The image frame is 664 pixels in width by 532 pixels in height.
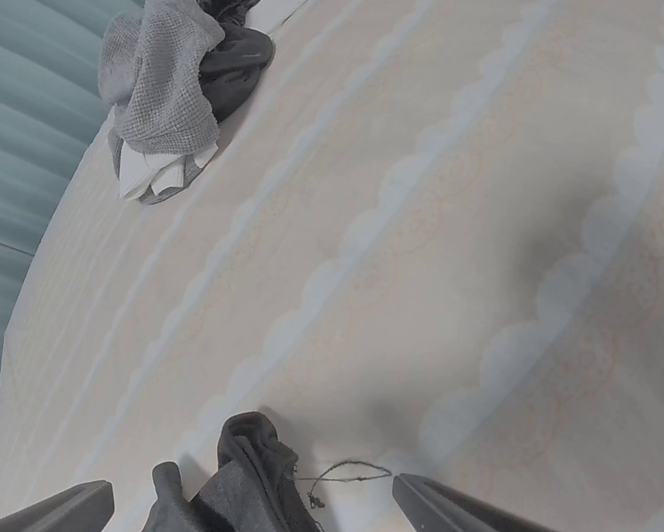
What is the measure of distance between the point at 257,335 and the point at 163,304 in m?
0.098

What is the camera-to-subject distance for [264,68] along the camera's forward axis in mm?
262

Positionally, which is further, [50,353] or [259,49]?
[50,353]

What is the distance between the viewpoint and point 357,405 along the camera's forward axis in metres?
0.111

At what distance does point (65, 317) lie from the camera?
32.7 centimetres

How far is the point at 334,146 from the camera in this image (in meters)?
0.173

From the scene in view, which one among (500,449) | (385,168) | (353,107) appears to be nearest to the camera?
(500,449)

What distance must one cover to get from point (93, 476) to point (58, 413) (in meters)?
0.144

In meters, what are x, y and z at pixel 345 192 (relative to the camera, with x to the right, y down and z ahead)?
(0.007, -0.036, 0.155)

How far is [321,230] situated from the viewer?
0.154m

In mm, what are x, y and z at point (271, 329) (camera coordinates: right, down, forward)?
(-28, 30, 143)

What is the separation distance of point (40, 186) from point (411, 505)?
1.540 meters

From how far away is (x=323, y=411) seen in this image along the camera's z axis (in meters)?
0.115

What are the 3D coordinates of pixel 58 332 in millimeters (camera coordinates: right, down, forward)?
(-392, 81, 324)

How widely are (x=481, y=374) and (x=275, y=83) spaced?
24.9 centimetres

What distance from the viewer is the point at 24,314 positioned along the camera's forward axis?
599 millimetres

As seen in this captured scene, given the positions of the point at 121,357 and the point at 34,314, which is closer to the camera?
the point at 121,357

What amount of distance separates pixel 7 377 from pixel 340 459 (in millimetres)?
1079

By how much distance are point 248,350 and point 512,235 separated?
124 mm

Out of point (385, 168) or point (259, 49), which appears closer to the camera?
point (385, 168)

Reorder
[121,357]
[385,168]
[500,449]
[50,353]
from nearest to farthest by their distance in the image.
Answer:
[500,449] < [385,168] < [121,357] < [50,353]

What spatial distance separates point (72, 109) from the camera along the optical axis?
89.7 cm

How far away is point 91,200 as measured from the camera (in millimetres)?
461
